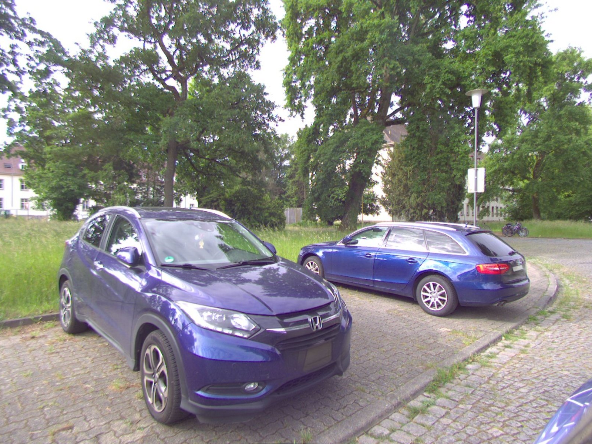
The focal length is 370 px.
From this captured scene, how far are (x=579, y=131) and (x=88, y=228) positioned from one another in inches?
2416

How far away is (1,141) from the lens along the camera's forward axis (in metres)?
39.3

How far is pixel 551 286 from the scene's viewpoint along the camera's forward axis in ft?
27.0

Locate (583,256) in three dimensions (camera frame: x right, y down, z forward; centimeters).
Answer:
(1125, 129, 1481)

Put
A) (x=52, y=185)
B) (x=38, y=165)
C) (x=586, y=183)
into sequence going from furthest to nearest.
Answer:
(x=586, y=183) > (x=38, y=165) > (x=52, y=185)

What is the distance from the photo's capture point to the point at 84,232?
458cm

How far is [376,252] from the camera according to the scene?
6845mm

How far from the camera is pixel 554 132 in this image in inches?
1972

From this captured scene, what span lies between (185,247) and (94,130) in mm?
18806

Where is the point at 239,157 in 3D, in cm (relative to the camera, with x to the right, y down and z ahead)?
(-398, -440, 2579)

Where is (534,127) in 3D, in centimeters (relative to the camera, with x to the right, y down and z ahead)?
(2998, -1152, 4715)

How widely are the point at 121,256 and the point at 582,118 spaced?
5757cm

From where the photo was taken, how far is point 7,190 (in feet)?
244

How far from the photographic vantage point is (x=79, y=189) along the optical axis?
133ft

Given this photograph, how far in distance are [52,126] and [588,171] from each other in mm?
70661

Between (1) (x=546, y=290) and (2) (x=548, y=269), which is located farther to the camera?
(2) (x=548, y=269)

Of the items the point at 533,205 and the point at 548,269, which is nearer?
the point at 548,269

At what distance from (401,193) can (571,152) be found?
21.4m

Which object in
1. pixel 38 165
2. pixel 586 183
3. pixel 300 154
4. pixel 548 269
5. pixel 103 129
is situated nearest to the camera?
pixel 548 269

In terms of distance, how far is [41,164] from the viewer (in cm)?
4224

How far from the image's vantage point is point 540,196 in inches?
1955

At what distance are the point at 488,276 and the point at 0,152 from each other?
165 ft

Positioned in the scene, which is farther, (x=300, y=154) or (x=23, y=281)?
(x=300, y=154)
